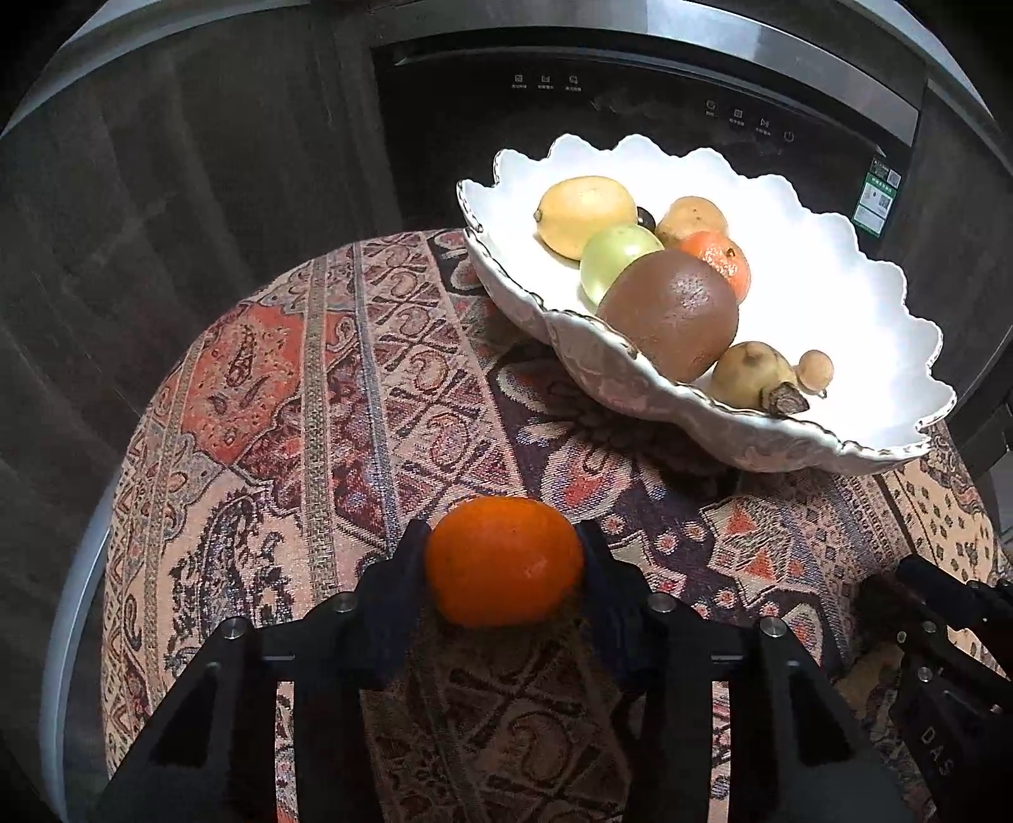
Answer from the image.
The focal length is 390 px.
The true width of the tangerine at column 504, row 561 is 1.6 in.
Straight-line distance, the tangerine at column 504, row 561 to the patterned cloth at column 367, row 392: 4.8 in.
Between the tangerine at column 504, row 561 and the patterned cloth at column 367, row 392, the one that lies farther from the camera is the patterned cloth.
